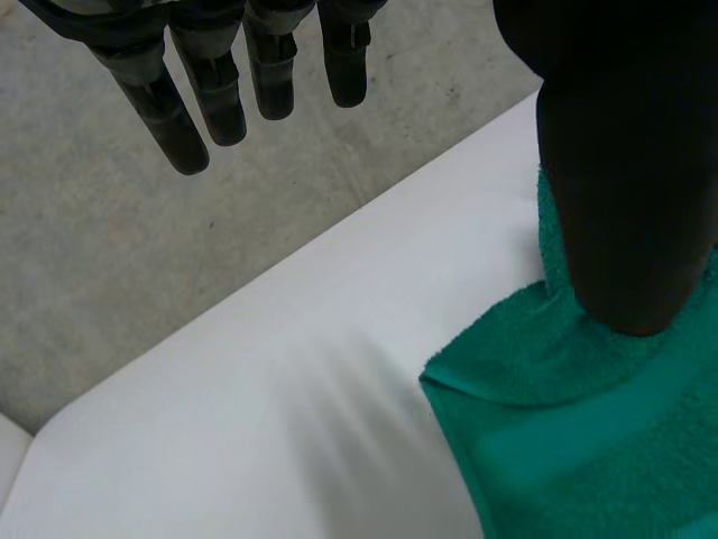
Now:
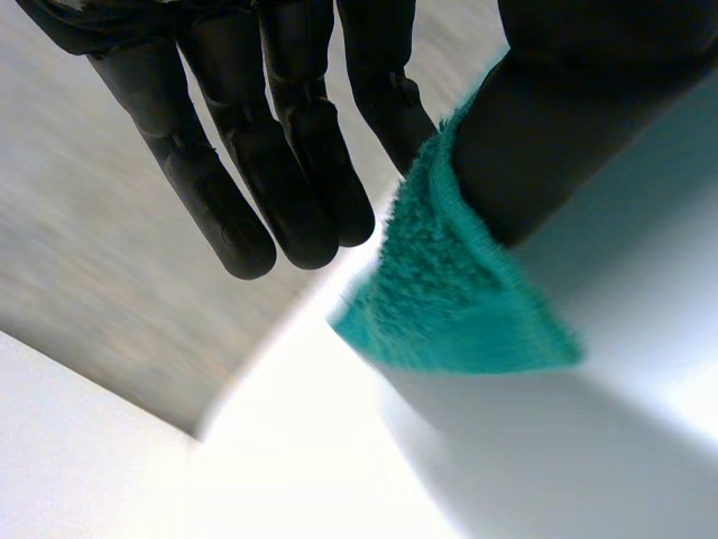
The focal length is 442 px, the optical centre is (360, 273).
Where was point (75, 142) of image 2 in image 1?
out of view
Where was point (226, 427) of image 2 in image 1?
[64, 435]
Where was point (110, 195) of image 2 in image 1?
[10, 196]
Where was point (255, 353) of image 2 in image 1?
[117, 367]
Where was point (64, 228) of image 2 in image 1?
out of view
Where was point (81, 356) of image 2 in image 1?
out of view
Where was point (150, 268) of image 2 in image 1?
[32, 271]
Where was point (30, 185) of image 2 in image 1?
out of view
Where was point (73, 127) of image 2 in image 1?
out of view
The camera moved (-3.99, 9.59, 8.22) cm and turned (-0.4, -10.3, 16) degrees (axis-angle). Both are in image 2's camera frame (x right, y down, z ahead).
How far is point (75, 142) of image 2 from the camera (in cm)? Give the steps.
Same point in image 1: out of view, so can't triangulate
Estimated depth ≈ 47.0 cm
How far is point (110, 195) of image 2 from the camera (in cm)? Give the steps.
Same point in image 1: (10, 196)
Lens distortion: small
Corrected for the turn = (10, 196) rotated by (0.4, 10.3, -16) degrees = (117, 280)
Shift in y = 280 - 195 = 85 px
Pixels from centre = 280 - 273 = 7 px
Depth = (focal length · move down - pixels from centre · move ahead) / shift = (442 · 9.59 - 7 · 8.22) / 85 = (4238.78 - 57.54) / 85 = 4181.24 / 85 = 49.2 cm
